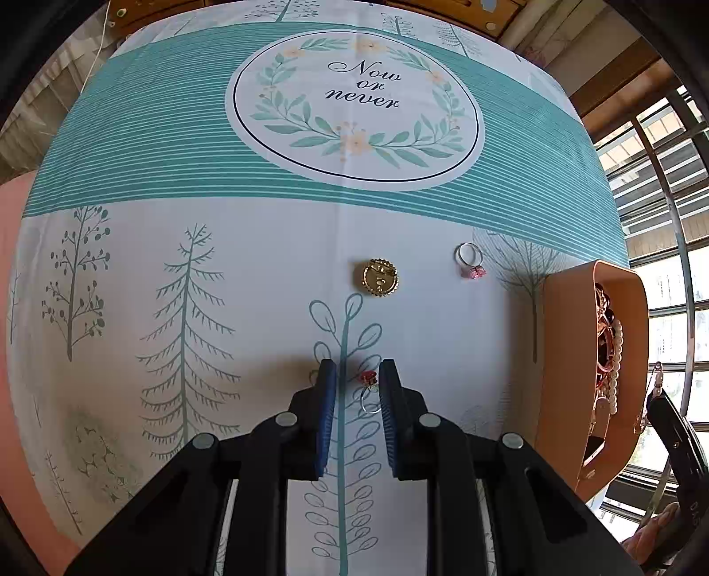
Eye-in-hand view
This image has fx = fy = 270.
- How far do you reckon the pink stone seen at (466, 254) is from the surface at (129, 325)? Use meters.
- 0.202 meters.
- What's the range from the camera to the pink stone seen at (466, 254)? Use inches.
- 6.0 inches.
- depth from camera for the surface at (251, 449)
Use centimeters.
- 6.5 centimeters.
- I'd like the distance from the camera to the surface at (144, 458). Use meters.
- 0.106 meters.
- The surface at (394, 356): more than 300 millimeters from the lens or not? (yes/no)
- No.
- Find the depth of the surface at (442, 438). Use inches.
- 2.8 inches.
